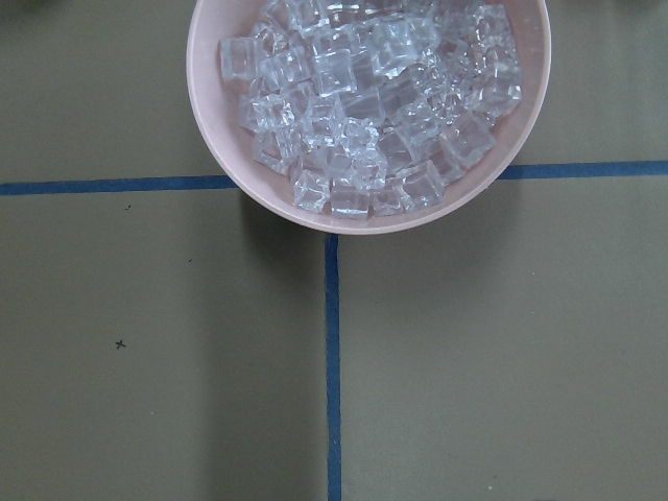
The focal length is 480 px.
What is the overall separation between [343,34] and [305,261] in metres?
0.160

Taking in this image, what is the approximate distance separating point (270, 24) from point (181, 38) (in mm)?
108

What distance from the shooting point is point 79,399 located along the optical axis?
38.0 cm

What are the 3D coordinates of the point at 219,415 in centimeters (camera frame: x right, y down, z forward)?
(-8.9, 12.8, 37.0)

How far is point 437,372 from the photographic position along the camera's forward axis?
1.171 ft

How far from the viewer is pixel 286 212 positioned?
0.908ft

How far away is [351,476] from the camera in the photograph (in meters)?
0.360

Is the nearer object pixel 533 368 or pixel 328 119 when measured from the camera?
pixel 328 119

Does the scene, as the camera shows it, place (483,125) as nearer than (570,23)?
Yes

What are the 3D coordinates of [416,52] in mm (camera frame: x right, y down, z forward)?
(50, -121, 298)

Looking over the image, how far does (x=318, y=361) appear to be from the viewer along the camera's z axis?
0.365m

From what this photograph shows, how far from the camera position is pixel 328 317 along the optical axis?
365 millimetres

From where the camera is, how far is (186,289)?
0.376m

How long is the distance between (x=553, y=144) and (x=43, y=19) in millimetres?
417

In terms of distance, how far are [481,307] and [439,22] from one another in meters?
0.197

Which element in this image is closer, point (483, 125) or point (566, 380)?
point (483, 125)

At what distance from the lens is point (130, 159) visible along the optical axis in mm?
383

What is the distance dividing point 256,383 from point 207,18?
0.254 metres

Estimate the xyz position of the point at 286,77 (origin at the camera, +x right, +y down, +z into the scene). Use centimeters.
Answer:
(-3.1, -11.1, 31.1)

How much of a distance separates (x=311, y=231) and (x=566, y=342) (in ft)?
0.668

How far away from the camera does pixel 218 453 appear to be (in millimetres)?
369
